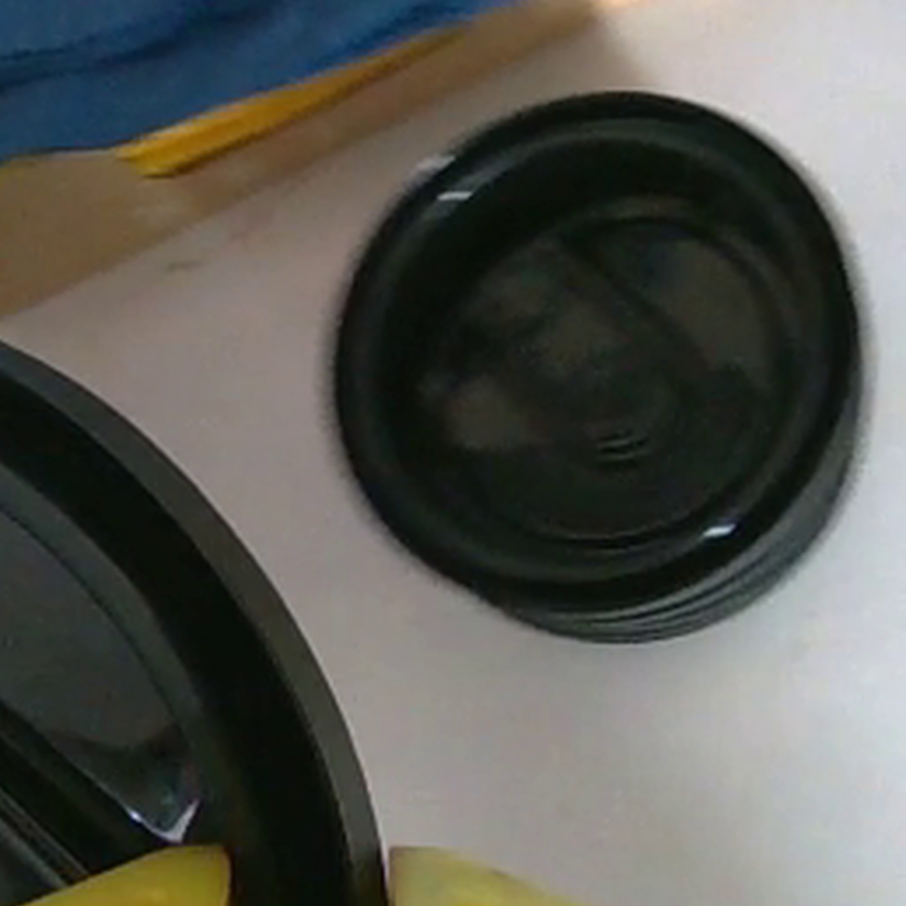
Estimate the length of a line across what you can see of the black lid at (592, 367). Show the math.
Actual size ≈ 8.6 cm
Edges: (337, 367), (858, 367)
Apparent size = 858 - 337 = 521 px
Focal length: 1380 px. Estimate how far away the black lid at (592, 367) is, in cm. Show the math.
Depth = focal length * actual size / apparent size = 1380 * 8.6 / 521 = 22.8 cm
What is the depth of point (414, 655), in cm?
28.9
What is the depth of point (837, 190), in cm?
28.2
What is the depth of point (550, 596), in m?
0.222
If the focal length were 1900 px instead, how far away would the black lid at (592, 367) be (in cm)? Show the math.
Depth = focal length * actual size / apparent size = 1900 * 8.6 / 521 = 31.4 cm
